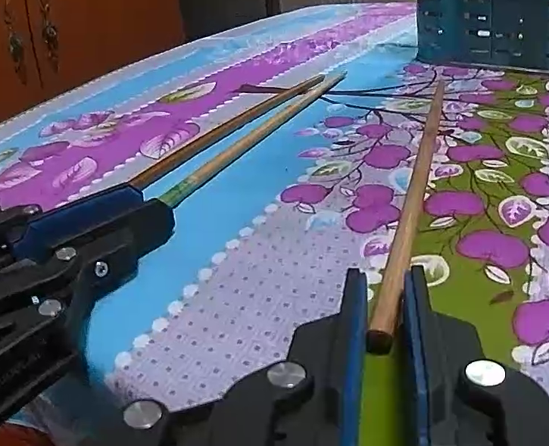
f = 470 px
How far apart are the chopstick at <413, 205> and the orange cabinet at <5, 8> in real space, point to point? Answer in millimetres.
=> 890 mm
Need depth of the orange cabinet at <5, 8> from the camera. Answer in millimetres.
=> 714 mm
I want to know how far the chopstick at <413, 205> is from the camera. Answer in millimetres.
=> 163 mm
What distance separates the point at <349, 260> from the camera? Answer in millimetres.
=> 151 mm
Depth-wise, which is further back, the point at <266, 42> or the point at <173, 230>?
=> the point at <266, 42>
what is the distance from camera to the point at <226, 255> minus the distance to the point at <30, 386>
Answer in millimetres.
=> 64 mm
So which is further, the point at <542, 284> or the point at <489, 403>?
=> the point at <542, 284>
